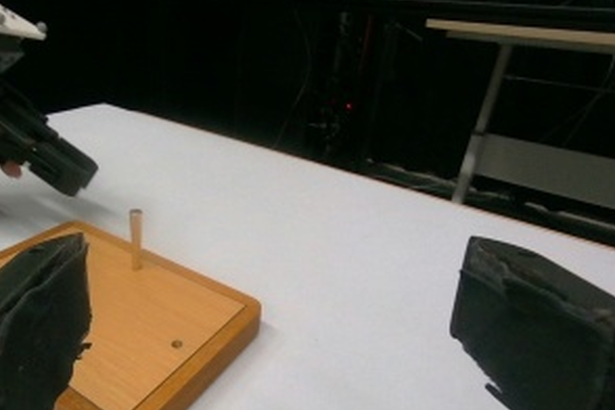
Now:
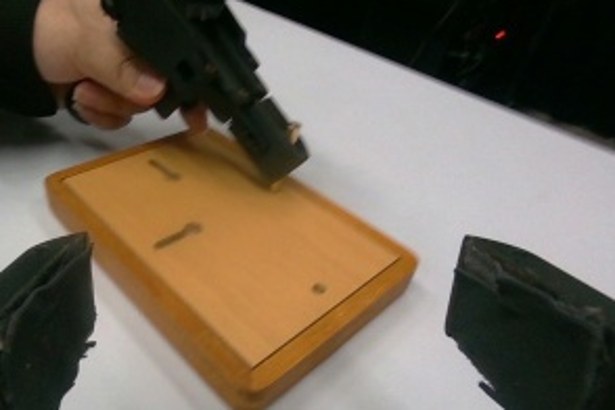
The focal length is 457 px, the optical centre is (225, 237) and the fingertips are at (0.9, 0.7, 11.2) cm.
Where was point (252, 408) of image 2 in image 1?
out of view
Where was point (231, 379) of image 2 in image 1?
out of view
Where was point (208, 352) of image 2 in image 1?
out of view
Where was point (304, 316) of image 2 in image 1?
[164, 370]
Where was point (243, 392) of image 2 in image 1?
out of view
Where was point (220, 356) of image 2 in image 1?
out of view
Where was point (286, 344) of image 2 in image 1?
[149, 395]
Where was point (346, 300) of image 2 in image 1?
[200, 349]
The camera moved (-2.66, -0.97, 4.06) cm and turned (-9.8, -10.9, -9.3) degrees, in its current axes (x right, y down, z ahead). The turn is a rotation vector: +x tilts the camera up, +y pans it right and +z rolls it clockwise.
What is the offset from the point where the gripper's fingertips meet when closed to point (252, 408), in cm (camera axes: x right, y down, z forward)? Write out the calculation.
In image 1: out of view, so can't triangulate
Depth ~ 17.0 cm
Right of the camera = (x - centre x) * depth / focal length = (252 - 225) * 17.0 / 457 = 1.0 cm
Down from the camera = (y - centre y) * depth / focal length = (408 - 237) * 17.0 / 457 = 6.4 cm
Offset = (right, down, depth) - fingertips = (1.0, 6.4, 17.0) - (0.9, 0.7, 11.2) = (0.1, 5.7, 5.8) cm
Between the fingers? no
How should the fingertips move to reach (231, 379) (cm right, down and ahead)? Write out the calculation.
In image 1: out of view, so can't triangulate
Depth ~ 16.6 cm
Right of the camera = (x - centre x) * depth / focal length = (231 - 225) * 16.6 / 457 = 0.2 cm
Down from the camera = (y - centre y) * depth / focal length = (379 - 237) * 16.6 / 457 = 5.2 cm
Offset = (right, down, depth) - fingertips = (0.2, 5.2, 16.6) - (0.9, 0.7, 11.2) = (-0.7, 4.5, 5.4) cm
Between the fingers? no
